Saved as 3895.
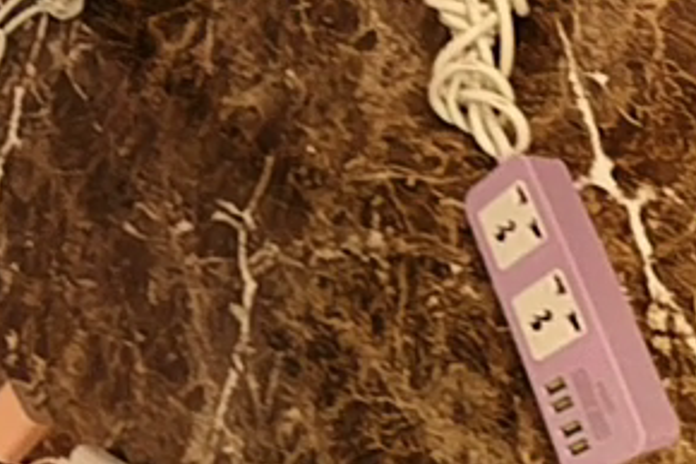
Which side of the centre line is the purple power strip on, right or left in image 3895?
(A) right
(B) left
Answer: (A)
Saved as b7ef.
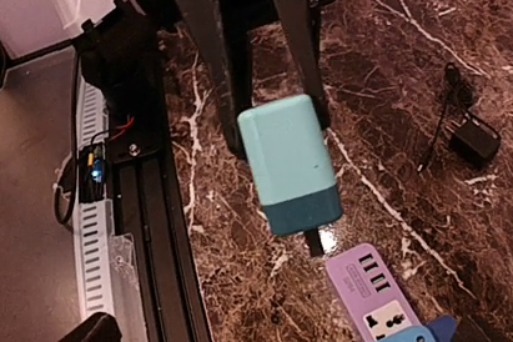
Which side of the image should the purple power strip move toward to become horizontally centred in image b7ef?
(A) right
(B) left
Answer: (B)
